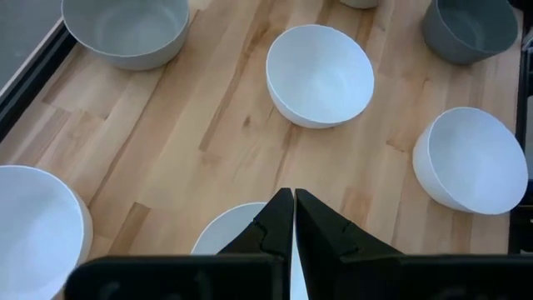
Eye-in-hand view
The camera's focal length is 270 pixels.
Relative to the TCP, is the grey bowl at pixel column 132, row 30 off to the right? Nope.
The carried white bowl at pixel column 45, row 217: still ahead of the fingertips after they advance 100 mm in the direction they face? Yep.
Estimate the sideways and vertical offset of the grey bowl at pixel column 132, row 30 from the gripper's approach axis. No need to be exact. Aligning the claw with the grey bowl at pixel column 132, row 30 in the gripper's frame takes 222 mm to the left and 92 mm up.
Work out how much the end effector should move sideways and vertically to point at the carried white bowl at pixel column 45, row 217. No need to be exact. The offset is 283 mm to the left and 129 mm down.
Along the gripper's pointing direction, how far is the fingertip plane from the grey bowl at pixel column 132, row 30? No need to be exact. That'd be 353 mm.
